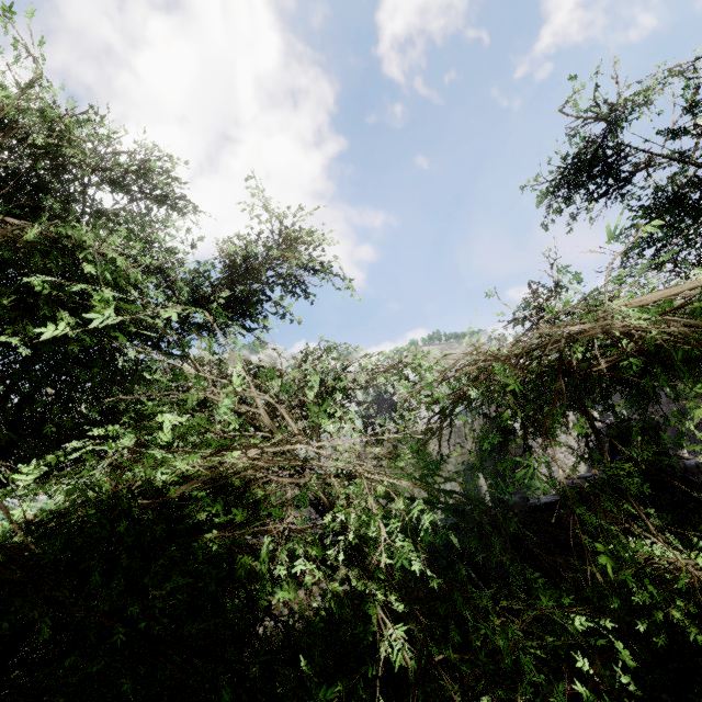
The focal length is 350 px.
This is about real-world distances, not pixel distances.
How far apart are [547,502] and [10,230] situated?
9370 mm

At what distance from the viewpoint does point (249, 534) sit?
201 cm

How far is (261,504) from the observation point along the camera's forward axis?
1.97 meters

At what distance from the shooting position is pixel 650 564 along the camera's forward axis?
2039mm

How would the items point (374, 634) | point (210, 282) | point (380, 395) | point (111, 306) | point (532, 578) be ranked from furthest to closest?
point (380, 395) → point (210, 282) → point (374, 634) → point (111, 306) → point (532, 578)

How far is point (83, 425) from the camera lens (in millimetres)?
4434

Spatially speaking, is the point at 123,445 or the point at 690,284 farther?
the point at 123,445

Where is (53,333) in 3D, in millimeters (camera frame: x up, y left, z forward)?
(92, 1609, 1896)

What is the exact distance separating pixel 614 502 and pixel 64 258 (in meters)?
4.14

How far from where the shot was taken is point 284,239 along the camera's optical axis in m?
5.69

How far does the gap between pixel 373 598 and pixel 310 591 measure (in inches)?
13.6

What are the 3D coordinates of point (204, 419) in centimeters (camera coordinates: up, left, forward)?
(-38, 82, 197)

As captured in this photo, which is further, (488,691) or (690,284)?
(488,691)

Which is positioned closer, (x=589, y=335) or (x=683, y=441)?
(x=589, y=335)

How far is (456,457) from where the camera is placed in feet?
87.7

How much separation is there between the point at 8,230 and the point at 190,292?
2864mm

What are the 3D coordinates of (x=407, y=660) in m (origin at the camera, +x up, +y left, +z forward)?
(-1.72, -0.31, 1.95)

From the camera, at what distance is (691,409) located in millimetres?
1244

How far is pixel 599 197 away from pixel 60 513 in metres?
6.29

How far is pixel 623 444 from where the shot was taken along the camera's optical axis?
28.0ft

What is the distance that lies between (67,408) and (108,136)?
12.3 feet

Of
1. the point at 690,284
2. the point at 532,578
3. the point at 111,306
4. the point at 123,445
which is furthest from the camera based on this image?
the point at 111,306

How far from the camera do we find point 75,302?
3.25 metres
